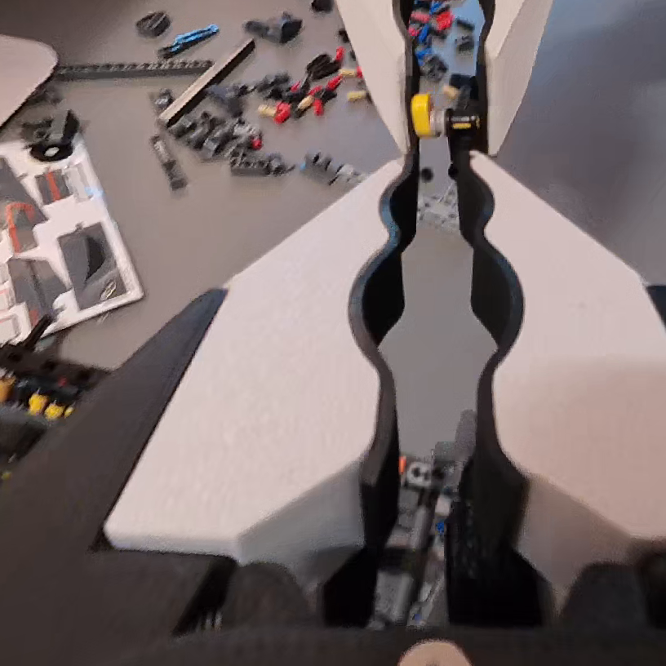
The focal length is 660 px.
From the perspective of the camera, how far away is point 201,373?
86 mm

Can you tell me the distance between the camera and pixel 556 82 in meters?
0.43

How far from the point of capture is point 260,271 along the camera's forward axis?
10.1cm

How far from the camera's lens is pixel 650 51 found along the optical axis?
440mm

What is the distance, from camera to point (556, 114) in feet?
1.34

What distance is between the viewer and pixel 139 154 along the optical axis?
0.41m
